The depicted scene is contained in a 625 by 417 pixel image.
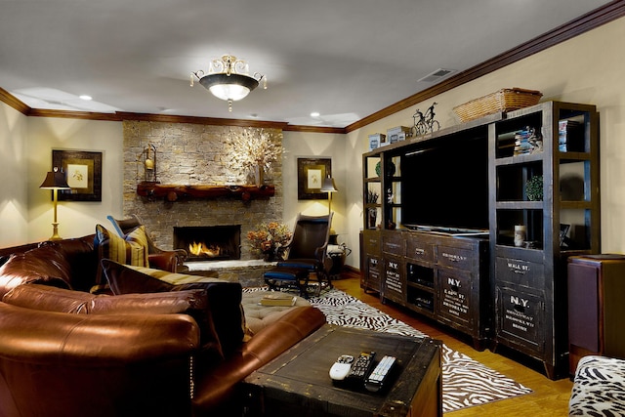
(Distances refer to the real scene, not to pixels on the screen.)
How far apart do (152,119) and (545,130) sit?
17.4 feet

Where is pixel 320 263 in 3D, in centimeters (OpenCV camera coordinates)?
(11, 72, 507)

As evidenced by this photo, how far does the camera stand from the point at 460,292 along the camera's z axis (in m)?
3.47

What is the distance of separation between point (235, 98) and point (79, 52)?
145 cm

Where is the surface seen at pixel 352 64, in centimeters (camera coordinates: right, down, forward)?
(40, -145, 391)

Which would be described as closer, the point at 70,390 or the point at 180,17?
the point at 70,390

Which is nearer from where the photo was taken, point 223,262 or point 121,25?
point 121,25

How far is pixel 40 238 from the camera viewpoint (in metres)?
5.55

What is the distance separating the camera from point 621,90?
9.00 feet

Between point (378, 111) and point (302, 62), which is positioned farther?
point (378, 111)

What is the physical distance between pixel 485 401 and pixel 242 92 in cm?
311

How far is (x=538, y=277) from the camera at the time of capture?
2785 millimetres

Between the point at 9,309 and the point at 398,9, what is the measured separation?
9.31 feet

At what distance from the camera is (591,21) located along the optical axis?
113 inches

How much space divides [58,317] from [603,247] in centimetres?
342

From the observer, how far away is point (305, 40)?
3312 millimetres

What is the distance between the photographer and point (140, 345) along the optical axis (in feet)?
3.26

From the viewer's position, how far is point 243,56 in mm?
3650

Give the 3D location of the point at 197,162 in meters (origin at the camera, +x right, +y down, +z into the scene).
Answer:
(-1.84, -0.74, 6.20)

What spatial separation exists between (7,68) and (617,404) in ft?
17.5

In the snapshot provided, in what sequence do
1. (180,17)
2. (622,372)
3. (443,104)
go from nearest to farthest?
1. (622,372)
2. (180,17)
3. (443,104)

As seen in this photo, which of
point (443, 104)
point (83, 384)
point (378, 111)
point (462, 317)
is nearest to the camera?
point (83, 384)

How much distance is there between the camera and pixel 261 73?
13.6 feet
